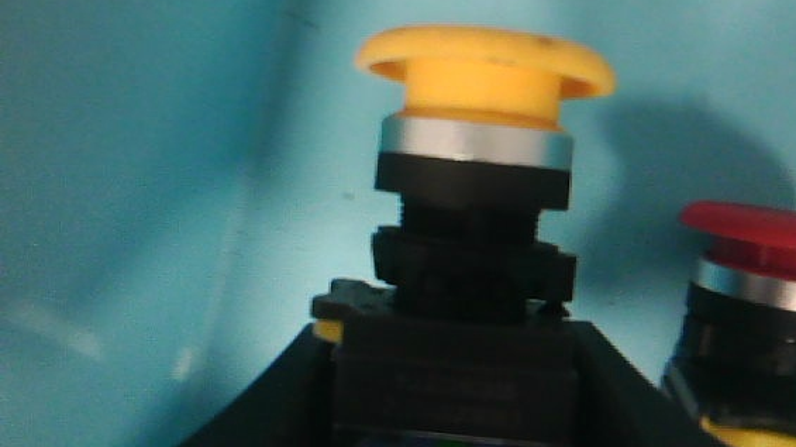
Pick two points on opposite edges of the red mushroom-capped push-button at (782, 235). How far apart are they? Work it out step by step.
Actual size ≈ 1.4 cm
Edge pixels: (775, 276), (787, 210)
Size in pixels = √((787 - 775)² + (276 - 210)²) = 67 px
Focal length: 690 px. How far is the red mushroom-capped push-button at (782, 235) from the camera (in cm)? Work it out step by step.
Distance = focal length × actual size / size in pixels = 690 × 1.4 / 67 = 14.4 cm
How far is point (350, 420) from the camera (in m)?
0.092
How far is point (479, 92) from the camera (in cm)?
9.8
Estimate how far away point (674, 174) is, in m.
0.177
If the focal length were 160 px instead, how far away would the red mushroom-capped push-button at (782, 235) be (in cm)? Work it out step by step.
Distance = focal length × actual size / size in pixels = 160 × 1.4 / 67 = 3.3 cm
